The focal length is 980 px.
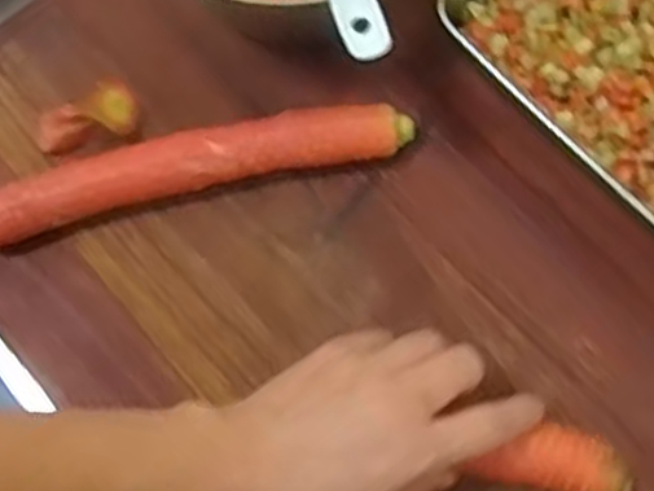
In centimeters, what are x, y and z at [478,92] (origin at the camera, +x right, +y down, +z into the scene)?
(8.1, -8.2, 51.8)

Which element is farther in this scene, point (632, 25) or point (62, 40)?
point (62, 40)

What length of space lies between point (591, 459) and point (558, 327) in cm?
7.3

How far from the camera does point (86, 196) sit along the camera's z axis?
504 mm

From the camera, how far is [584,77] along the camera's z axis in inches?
19.27

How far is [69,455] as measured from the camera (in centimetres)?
38.8

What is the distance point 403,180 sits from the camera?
0.53 metres

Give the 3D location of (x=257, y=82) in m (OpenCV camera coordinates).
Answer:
(-0.038, -0.090, 0.535)

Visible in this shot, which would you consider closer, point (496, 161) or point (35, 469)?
point (35, 469)

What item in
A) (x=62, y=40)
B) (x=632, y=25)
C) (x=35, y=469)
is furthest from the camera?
(x=62, y=40)

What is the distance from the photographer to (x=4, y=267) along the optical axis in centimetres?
51.4

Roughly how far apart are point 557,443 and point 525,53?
194mm

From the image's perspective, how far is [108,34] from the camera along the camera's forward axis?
55.5 cm

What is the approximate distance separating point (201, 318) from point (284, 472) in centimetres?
11.8

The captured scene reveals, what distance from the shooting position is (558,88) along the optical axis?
1.615 feet

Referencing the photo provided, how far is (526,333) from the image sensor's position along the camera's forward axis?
50.7 centimetres

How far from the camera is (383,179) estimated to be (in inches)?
20.70

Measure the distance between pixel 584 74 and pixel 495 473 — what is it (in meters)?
0.20

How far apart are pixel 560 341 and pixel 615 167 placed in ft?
0.30

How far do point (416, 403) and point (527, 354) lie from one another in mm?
102

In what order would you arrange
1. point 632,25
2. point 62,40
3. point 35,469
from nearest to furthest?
point 35,469
point 632,25
point 62,40

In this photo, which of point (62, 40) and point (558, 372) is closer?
point (558, 372)

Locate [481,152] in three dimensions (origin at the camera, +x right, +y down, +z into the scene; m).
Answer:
(0.083, -0.050, 0.523)
